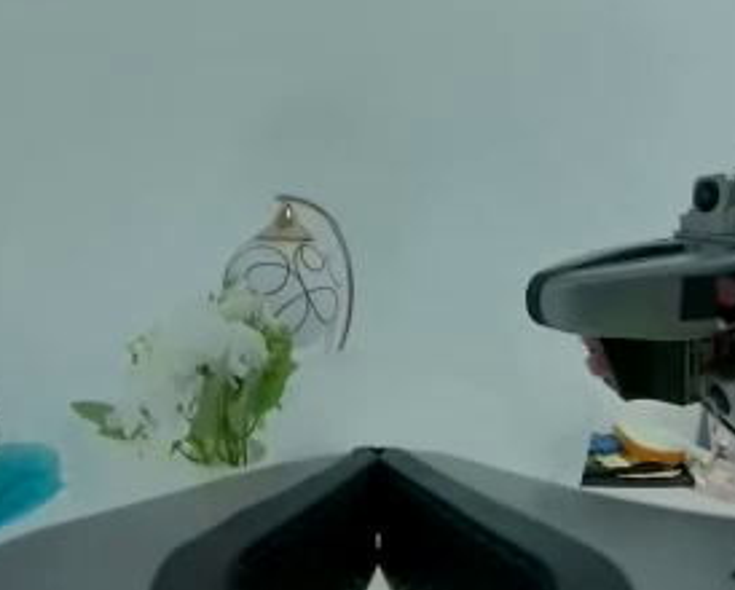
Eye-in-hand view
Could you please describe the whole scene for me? A bunch of white flowers with green leaves stands in front of a pale wall, near a curved dark frame with looping lines. A dark gripper fills the bottom of the view, and a grey mechanical device with a small camera on top reaches in from the right. There is something bright blue at the left edge and a dark tray of colourful items at the lower right.
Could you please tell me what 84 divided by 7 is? It is 12.
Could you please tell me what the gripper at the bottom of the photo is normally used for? Grasping and holding objects.
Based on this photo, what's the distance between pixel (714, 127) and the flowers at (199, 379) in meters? 1.075 meters
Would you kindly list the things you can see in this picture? I can see white flowers with green leaves, a curved frame with looping lines, a bright blue item, a grey mechanical device, a dark tray of colourful items and a dark gripper.
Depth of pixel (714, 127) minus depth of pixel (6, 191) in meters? 0.217 meters
